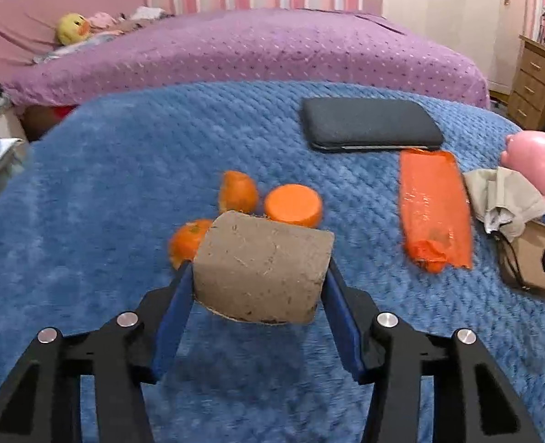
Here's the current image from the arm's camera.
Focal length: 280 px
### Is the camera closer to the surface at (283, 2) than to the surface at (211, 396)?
Nope

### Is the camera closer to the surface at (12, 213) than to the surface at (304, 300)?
Nope

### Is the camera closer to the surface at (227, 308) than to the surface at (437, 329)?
Yep

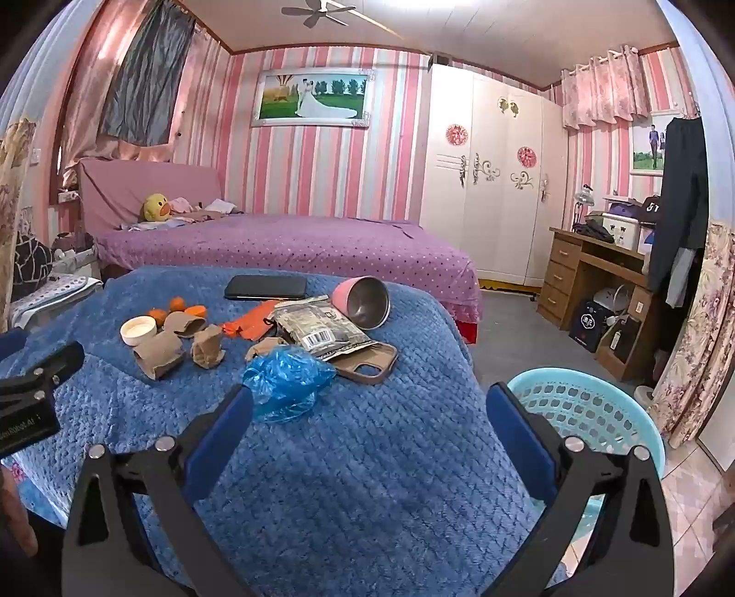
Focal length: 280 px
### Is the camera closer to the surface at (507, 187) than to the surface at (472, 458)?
Nope

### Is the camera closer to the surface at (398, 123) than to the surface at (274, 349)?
Nope

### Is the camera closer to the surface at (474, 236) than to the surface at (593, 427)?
Nope

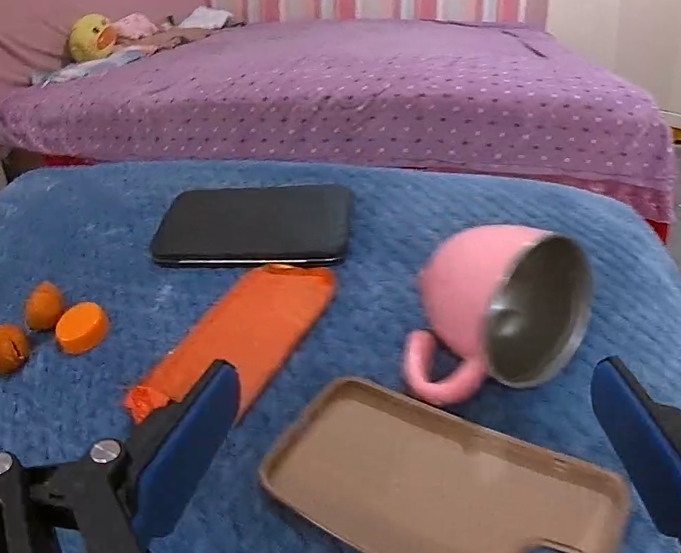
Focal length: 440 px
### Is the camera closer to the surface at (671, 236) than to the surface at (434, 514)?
Nope

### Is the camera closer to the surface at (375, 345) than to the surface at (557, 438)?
Nope

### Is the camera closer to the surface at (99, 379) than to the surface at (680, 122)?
Yep

